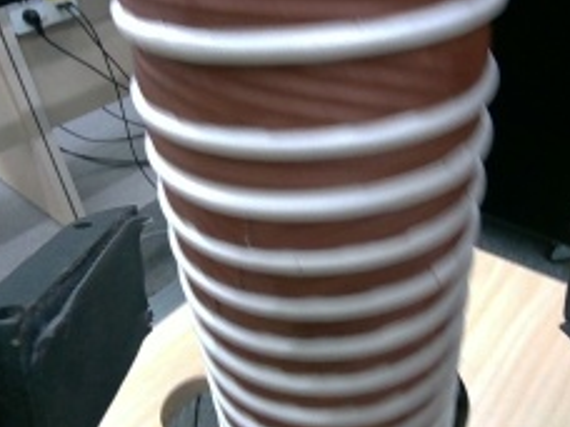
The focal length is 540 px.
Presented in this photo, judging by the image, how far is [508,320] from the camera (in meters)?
0.394

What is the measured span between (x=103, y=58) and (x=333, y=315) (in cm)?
147.0

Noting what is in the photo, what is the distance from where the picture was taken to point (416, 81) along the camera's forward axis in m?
0.097

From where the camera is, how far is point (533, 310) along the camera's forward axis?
399 millimetres

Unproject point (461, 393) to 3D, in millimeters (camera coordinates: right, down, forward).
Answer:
(72, 73, 219)

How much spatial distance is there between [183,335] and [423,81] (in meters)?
0.362

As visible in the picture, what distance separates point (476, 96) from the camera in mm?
108

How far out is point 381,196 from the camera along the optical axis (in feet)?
0.348

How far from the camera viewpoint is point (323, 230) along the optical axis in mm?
111

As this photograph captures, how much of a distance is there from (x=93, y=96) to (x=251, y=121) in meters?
1.515

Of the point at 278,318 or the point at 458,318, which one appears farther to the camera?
the point at 458,318

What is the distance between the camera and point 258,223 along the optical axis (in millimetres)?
112

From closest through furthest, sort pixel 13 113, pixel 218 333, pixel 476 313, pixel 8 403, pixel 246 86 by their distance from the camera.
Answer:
pixel 8 403 → pixel 246 86 → pixel 218 333 → pixel 476 313 → pixel 13 113

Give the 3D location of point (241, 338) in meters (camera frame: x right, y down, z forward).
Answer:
(-0.011, 0.031, 0.139)

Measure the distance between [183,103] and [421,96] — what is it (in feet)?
0.148

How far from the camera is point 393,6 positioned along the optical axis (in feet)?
0.296

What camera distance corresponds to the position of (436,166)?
109 mm

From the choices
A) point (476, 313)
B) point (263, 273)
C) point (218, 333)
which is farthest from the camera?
point (476, 313)

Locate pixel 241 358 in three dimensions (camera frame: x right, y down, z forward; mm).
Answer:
(-11, 38, 145)

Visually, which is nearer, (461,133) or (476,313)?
(461,133)

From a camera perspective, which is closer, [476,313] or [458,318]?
[458,318]

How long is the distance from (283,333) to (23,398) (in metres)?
0.075

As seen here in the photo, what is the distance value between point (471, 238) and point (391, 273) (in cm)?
2.9
